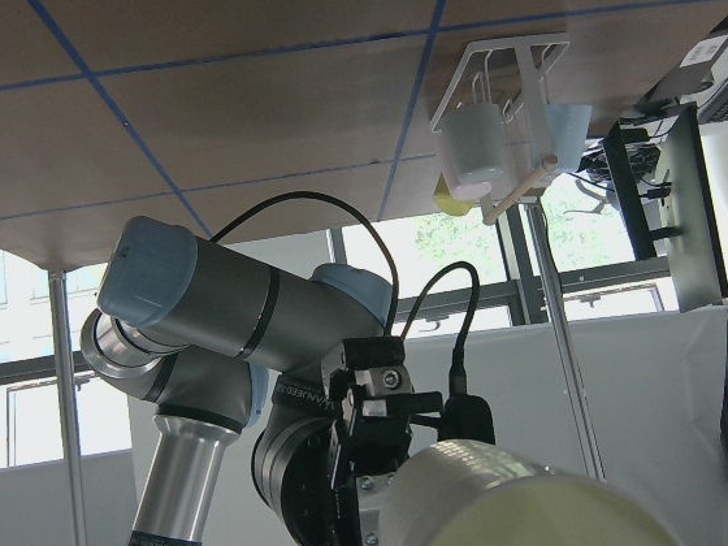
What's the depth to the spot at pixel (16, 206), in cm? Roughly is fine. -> 100
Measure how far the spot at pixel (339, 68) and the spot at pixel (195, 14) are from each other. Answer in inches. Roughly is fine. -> 8
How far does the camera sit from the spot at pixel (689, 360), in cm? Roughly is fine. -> 278
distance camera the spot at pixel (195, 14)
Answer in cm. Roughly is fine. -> 61
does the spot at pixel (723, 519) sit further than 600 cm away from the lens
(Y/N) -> N.
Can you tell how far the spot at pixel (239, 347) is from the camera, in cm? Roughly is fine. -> 45
